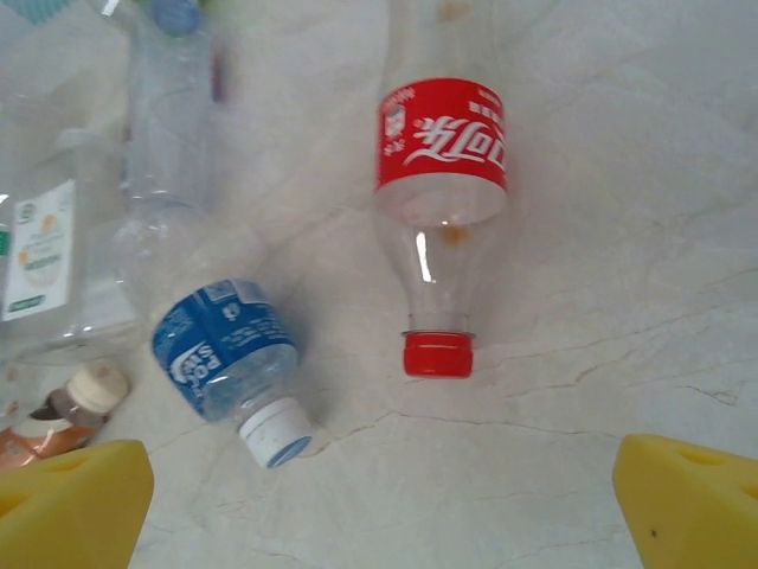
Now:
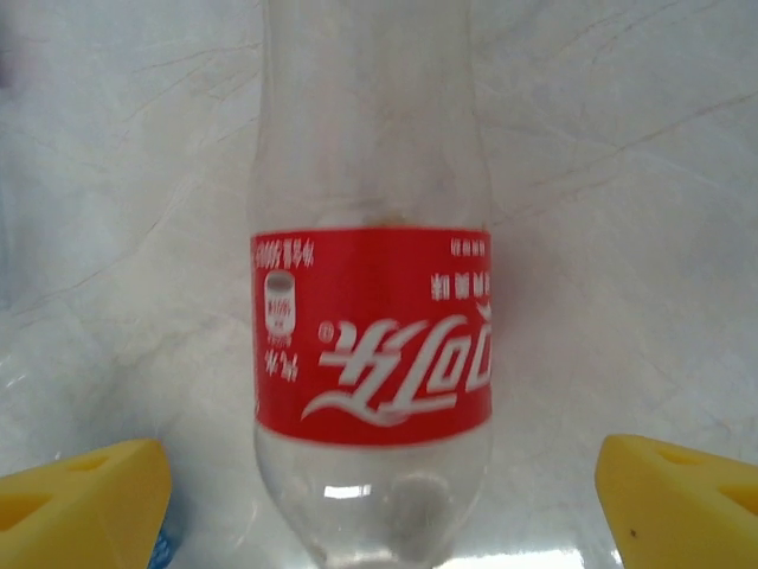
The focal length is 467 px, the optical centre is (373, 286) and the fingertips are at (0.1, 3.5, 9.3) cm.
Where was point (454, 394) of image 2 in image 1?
[482, 157]
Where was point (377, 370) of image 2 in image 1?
[442, 137]
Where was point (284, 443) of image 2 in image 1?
[394, 186]
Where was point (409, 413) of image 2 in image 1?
[458, 157]
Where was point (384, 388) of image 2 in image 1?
[446, 145]
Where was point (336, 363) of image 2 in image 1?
[423, 135]
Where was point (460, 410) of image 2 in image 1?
[485, 166]
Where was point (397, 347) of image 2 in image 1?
[452, 128]
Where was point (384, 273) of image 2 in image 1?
[446, 96]
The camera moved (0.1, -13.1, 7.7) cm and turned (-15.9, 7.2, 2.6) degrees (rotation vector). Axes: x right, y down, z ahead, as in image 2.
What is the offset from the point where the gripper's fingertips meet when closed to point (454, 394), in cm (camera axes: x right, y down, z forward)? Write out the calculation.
Match in image 1: (482, 157)
Lens distortion: small
Without the rotation = (482, 157) rotated by (15.9, -7.2, -2.6) degrees = (421, 2)
Disparity in y = 2 - 394 = -392 px
Pixels from centre = 2 - 286 = -284 px
Depth = (focal length * move down - pixels from centre * move ahead) / disparity = (467 * (-13.1) - (-284) * 7.7) / (-392) = (-6117.7 - (-2186.8)) / (-392) = -3930.9 / (-392) = 10.0 cm
Right of the camera = (x - centre x) * depth / focal length = (454 - 373) * 10.0 / 467 = 1.7 cm
Down from the camera = (y - centre y) * depth / focal length = (394 - 286) * 10.0 / 467 = 2.3 cm
From the fingertips = (right, down, depth) - fingertips = (1.7, 2.3, 10.0) - (0.1, 3.5, 9.3) = (1.6, -1.2, 0.7) cm
Between the fingers? maybe
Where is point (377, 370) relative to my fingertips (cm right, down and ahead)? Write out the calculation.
Match in image 1: (442, 137)
Lens distortion: small
Without the rotation = (442, 137) rotated by (15.9, -7.2, -2.6) degrees = (377, -24)
Disparity in y = -24 - 370 = -394 px
Pixels from centre = -24 - 286 = -310 px
Depth = (focal length * move down - pixels from centre * move ahead) / disparity = (467 * (-13.1) - (-310) * 7.7) / (-394) = (-6117.7 - (-2387)) / (-394) = -3730.7 / (-394) = 9.5 cm
Right of the camera = (x - centre x) * depth / focal length = (377 - 373) * 9.5 / 467 = 0.1 cm
Down from the camera = (y - centre y) * depth / focal length = (370 - 286) * 9.5 / 467 = 1.7 cm
From the fingertips = (right, down, depth) - fingertips = (0.1, 1.7, 9.5) - (0.1, 3.5, 9.3) = (0.0, -1.8, 0.2) cm
Between the fingers? maybe
